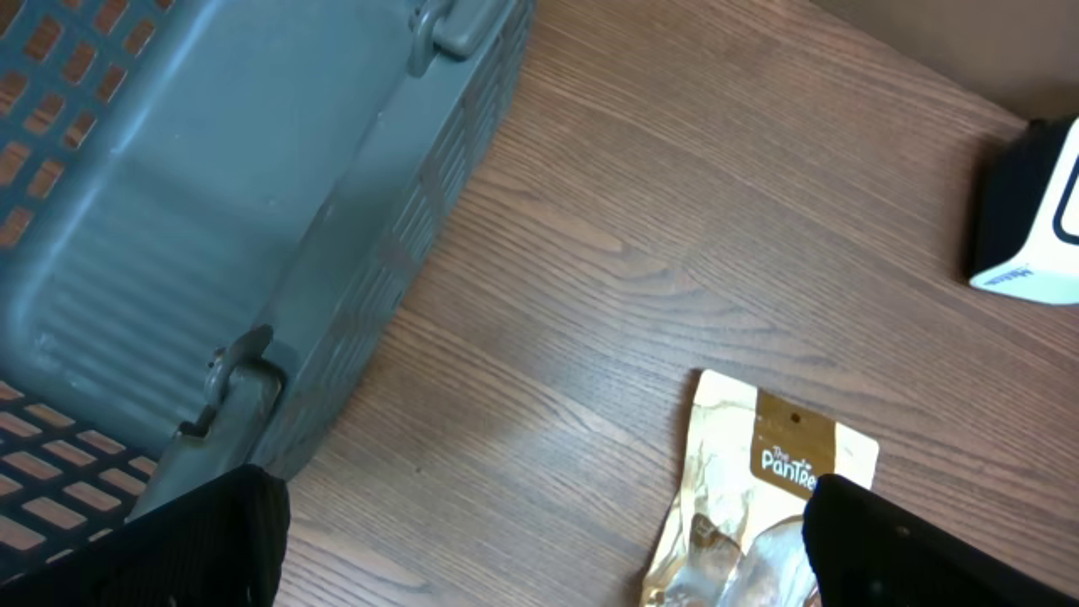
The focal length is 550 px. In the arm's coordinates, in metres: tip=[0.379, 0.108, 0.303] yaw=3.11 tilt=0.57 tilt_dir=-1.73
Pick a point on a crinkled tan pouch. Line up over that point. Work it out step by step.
Crinkled tan pouch: pixel (766, 445)
Going straight down, the gripper lands at: (505, 394)
Gap right in the image: about 0.180 m
Gap up in the image: about -0.033 m
Image right, in the arm's axes = (cos(yaw), sin(yaw)) = (cos(3.11), sin(3.11)) = (-1.000, 0.032)
Image up, in the arm's axes = (-sin(yaw), cos(yaw)) = (-0.032, -1.000)
Move = gap right * image right + gap up * image up = 0.180 * (-1.000, 0.032) + (-0.033) * (-0.032, -1.000) = (-0.179, 0.039) m
Goal = tip + move = (0.379, 0.108) + (-0.179, 0.039) = (0.200, 0.147) m
Distance to move = sqrt((-0.179)^2 + 0.039^2) = 0.183 m
Lined up before moving (within 0.02 m)? 0.183 >= 0.02, so no
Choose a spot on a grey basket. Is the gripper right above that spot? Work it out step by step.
Grey basket: pixel (245, 137)
Going straight down, the gripper lands at: (505, 394)
Gap right in the image: about -0.192 m
Gap up in the image: about 0.185 m
Image right, in the arm's axes = (cos(yaw), sin(yaw)) = (cos(3.11), sin(3.11)) = (-1.000, 0.032)
Image up, in the arm's axes = (-sin(yaw), cos(yaw)) = (-0.032, -1.000)
Move = gap right * image right + gap up * image up = -0.192 * (-1.000, 0.032) + 0.185 * (-0.032, -1.000) = (0.186, -0.191) m
Goal = tip + move = (0.379, 0.108) + (0.186, -0.191) = (0.565, -0.083) m
Distance to move = sqrt(0.186^2 + (-0.191)^2) = 0.267 m
Lined up (within 0.02 m)? 0.267 >= 0.02, so no
